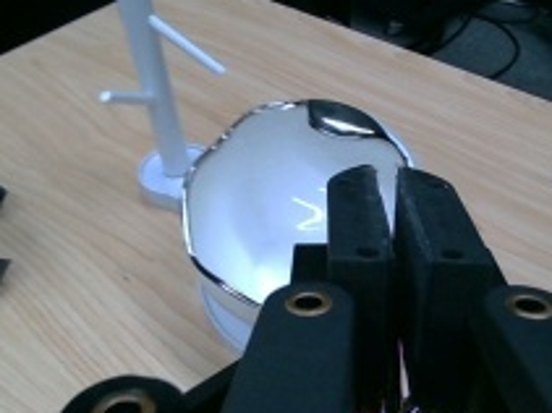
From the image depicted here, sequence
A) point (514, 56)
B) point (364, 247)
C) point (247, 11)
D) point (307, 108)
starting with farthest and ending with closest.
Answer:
point (514, 56), point (247, 11), point (307, 108), point (364, 247)

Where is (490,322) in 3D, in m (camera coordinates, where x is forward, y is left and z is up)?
(0.068, -0.026, -0.014)

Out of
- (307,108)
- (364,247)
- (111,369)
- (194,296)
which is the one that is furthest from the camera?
(194,296)

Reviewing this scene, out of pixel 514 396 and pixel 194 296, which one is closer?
pixel 514 396

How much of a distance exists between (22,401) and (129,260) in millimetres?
106

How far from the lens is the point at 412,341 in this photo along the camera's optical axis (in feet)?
0.270

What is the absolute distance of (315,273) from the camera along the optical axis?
91 mm

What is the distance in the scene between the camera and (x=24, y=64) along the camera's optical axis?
595mm

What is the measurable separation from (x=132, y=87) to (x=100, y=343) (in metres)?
0.275

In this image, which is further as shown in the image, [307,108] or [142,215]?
[142,215]

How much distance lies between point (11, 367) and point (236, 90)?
294 millimetres

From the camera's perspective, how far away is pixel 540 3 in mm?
1869

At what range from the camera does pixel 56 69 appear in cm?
58.2

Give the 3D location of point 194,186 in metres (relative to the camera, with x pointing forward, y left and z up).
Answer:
(0.324, 0.044, 0.011)

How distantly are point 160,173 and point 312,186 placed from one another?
137 mm

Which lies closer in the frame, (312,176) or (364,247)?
(364,247)

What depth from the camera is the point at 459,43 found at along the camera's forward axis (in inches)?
68.94

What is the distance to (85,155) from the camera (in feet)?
1.589

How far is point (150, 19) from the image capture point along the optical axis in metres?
0.350

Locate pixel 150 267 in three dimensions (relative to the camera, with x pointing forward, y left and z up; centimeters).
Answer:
(39.4, 8.3, -4.1)

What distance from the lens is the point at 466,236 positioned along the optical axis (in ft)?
0.270

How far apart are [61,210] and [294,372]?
0.413m

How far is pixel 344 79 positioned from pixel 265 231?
24.5 centimetres
